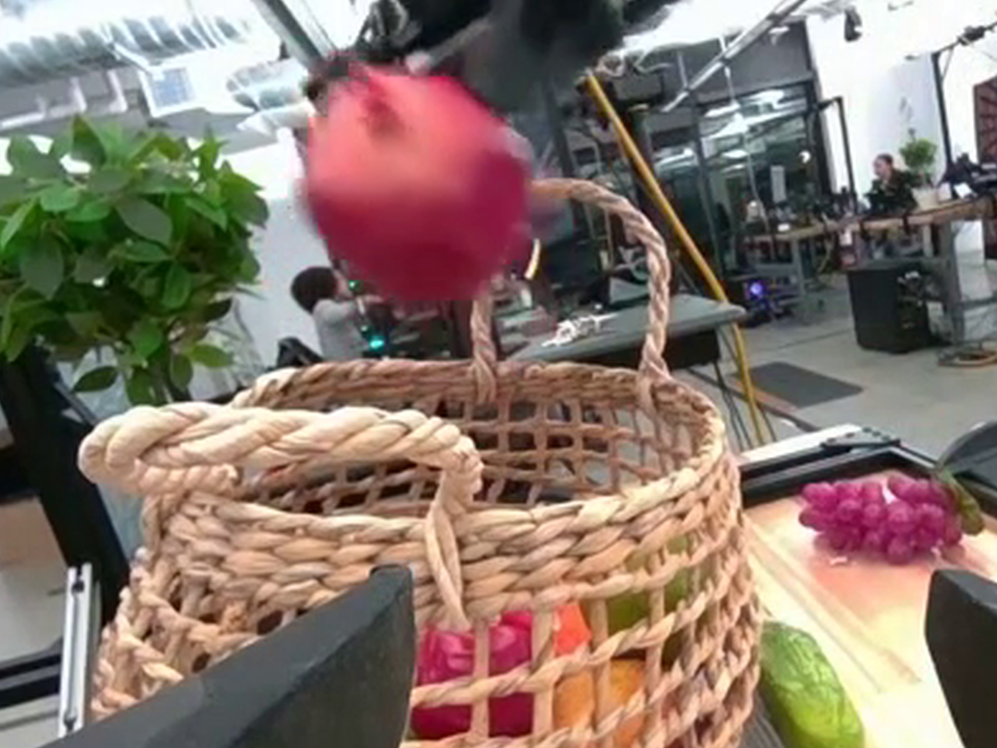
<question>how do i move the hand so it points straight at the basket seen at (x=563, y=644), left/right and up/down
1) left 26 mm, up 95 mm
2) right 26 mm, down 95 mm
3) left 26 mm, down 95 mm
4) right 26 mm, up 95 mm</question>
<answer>3) left 26 mm, down 95 mm</answer>
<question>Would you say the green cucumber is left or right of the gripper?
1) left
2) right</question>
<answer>2) right</answer>
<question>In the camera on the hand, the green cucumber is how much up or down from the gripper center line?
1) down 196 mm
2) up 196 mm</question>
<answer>1) down 196 mm</answer>
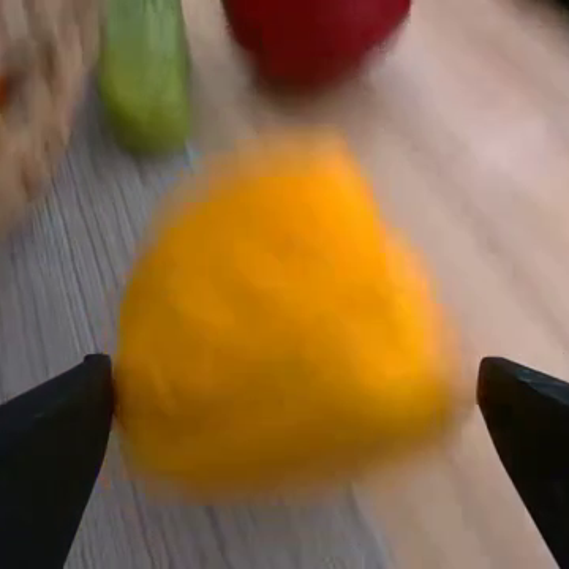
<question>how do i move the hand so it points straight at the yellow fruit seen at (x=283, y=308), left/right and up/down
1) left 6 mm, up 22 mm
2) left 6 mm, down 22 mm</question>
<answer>1) left 6 mm, up 22 mm</answer>
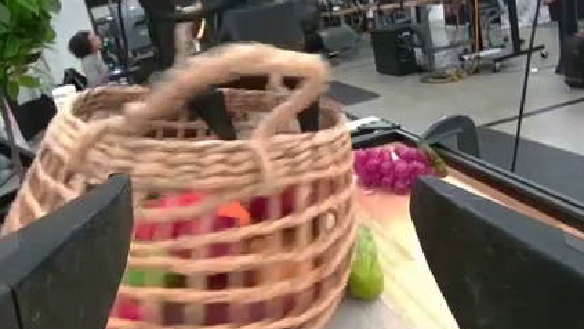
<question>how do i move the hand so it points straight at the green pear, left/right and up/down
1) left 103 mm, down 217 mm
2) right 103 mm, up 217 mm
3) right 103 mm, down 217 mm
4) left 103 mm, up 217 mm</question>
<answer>3) right 103 mm, down 217 mm</answer>
